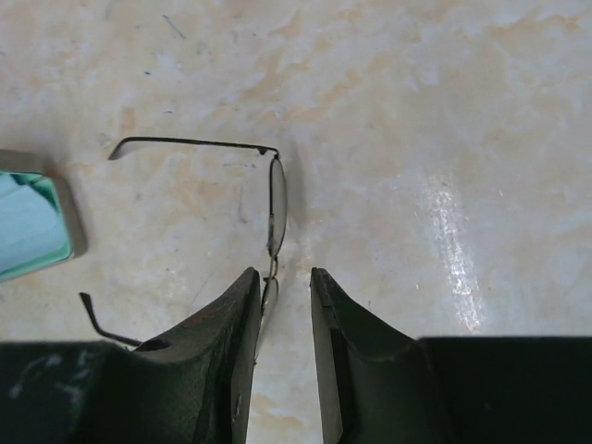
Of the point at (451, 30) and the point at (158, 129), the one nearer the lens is the point at (451, 30).
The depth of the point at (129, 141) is 10.9 in.
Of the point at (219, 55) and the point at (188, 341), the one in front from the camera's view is the point at (188, 341).
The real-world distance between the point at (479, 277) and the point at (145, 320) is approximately 9.8 in.
